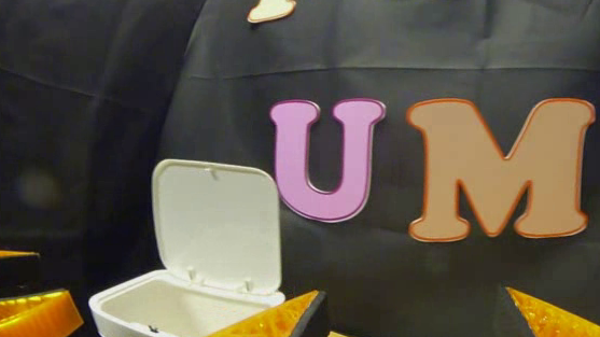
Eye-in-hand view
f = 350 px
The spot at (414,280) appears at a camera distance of 0.660 m.
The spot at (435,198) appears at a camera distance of 0.635 m.
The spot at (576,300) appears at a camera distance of 0.445 m.
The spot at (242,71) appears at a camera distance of 0.919 m.
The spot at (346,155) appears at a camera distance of 0.752 m.
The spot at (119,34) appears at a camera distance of 0.950 m.
